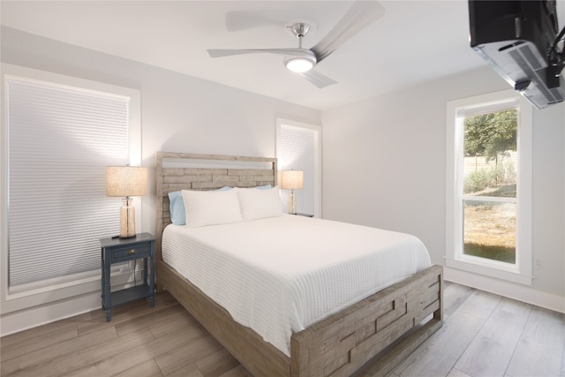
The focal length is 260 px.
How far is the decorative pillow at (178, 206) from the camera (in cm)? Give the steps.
Edges: (175, 191), (179, 225)
Actual span ≈ 38.9 cm
Span in pixels = √((179 - 175)² + (225 - 191)²) = 34 px
Depth = focal length × actual span / span in pixels = 260 × 38.9 / 34 = 297.5 cm
